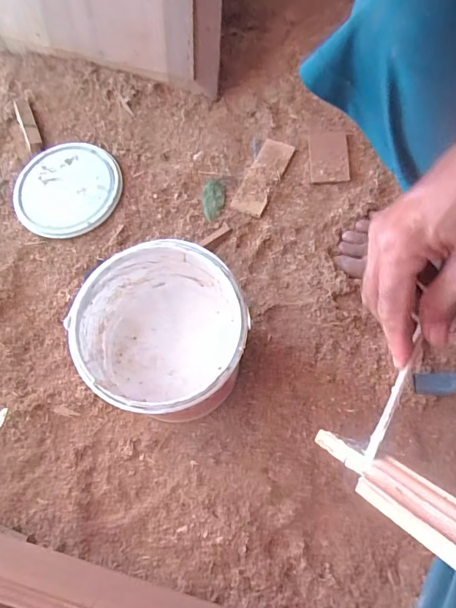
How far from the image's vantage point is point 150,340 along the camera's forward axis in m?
0.561

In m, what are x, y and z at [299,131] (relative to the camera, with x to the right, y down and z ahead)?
(0.115, -0.278, 0.699)

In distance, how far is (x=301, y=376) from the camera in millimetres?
591

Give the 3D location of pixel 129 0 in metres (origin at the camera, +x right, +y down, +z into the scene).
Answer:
(-0.145, -0.446, 0.634)

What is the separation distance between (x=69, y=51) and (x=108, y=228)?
1.046 ft

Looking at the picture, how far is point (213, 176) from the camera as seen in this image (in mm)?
691

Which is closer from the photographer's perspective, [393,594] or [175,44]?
[393,594]

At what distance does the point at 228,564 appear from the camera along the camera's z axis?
52.1cm

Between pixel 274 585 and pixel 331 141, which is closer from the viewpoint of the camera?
pixel 274 585

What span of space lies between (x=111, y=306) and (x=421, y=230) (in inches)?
14.69

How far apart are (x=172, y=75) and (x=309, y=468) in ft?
2.066

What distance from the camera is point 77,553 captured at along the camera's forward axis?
0.530m

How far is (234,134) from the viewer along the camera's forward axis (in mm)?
715

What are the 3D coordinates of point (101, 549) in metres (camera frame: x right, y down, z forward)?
(-0.159, 0.310, 0.535)

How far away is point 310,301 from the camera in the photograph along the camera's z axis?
2.055 feet

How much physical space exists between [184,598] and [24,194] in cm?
60.8

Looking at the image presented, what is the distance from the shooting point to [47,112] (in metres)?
0.729

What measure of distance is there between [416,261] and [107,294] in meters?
0.350

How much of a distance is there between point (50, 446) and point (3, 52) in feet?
2.224

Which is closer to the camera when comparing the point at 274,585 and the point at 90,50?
the point at 274,585

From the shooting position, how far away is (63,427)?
573 millimetres
